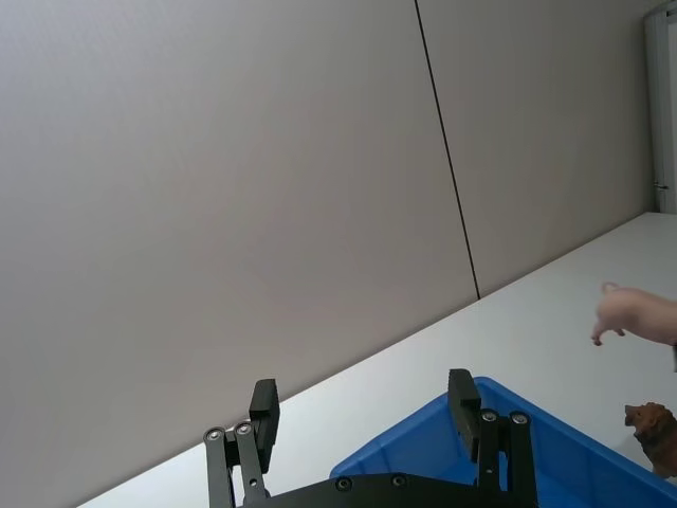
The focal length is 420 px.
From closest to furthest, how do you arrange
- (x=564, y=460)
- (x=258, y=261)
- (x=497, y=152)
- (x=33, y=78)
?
(x=564, y=460) < (x=33, y=78) < (x=258, y=261) < (x=497, y=152)

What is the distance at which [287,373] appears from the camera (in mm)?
585

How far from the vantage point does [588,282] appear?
0.640 m

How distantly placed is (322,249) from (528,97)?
412mm

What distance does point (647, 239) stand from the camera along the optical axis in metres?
0.710

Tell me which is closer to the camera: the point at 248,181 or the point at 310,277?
the point at 248,181

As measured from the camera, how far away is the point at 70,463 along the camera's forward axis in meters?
0.495

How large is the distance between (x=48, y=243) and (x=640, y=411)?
583mm

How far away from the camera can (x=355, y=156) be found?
570 mm

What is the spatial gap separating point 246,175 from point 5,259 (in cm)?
27.2

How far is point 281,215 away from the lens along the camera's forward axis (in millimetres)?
544

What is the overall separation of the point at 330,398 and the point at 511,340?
0.257 m

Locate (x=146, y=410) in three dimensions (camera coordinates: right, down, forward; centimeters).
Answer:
(-24.3, 20.4, 51.9)

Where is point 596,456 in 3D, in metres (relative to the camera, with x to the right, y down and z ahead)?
(0.186, 0.152, 0.300)

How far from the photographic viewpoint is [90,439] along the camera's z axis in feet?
1.638

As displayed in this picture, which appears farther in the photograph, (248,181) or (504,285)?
(504,285)

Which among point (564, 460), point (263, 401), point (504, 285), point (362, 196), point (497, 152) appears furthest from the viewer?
point (504, 285)

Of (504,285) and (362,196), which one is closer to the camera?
(362,196)

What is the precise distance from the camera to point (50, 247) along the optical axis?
1.477 feet

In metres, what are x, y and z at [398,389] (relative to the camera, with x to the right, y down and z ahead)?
(0.074, 0.182, 0.534)

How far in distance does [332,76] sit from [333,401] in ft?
1.394

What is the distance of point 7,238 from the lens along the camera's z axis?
43.4 centimetres

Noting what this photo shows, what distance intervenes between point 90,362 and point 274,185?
303 millimetres
